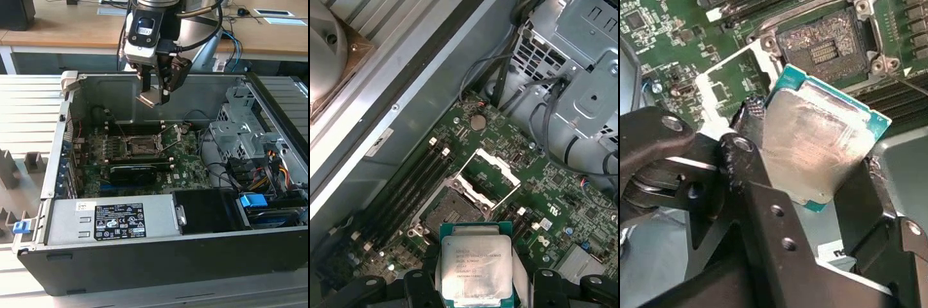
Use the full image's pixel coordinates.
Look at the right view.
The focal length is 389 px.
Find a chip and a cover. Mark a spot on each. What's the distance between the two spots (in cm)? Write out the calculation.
Chip: at (808, 144), depth ~ 14.5 cm
Cover: at (727, 86), depth ~ 31.0 cm
Difference across the image ~ 7.9 cm
Depth difference = 31.0 - 14.5 = 16.5 cm
Distance = sqrt(difference across the image**2 + depth difference**2) = sqrt(7.9**2 + 16.5**2) = 18.3 cm
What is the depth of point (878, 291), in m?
0.089
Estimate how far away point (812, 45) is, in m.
0.286
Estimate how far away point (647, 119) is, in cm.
10.0
